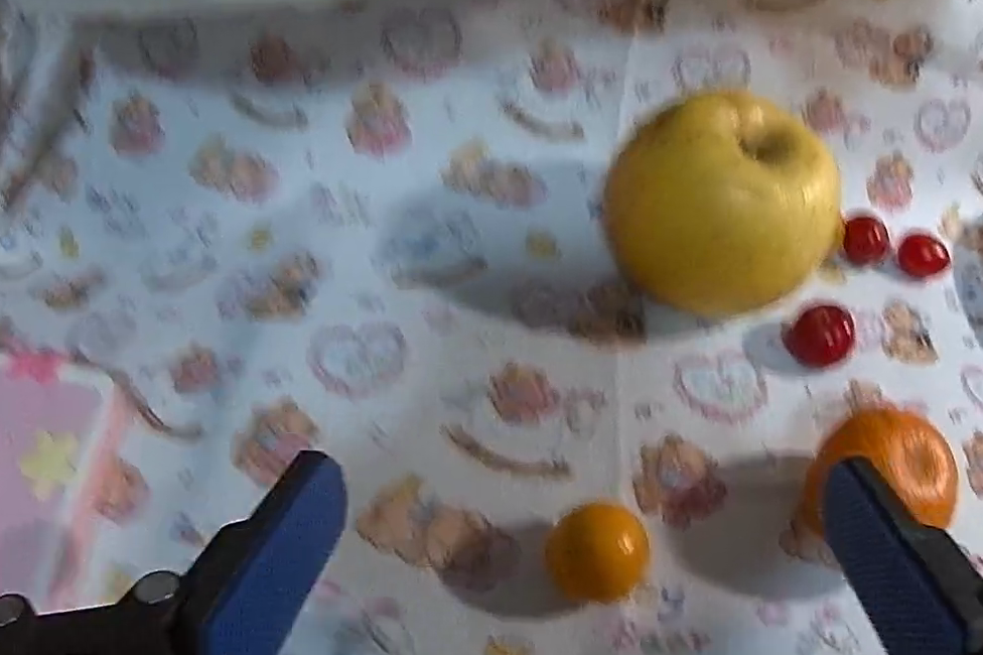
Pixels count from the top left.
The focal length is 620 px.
Input: If the large yellow apple stays put, which way does the bear-print cloth at (400, 175) go to reach it, right or left? Format: JSON
Output: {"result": "right"}
Input: Is the width of the large yellow apple smaller than 0.21 m? Format: JSON
Output: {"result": true}
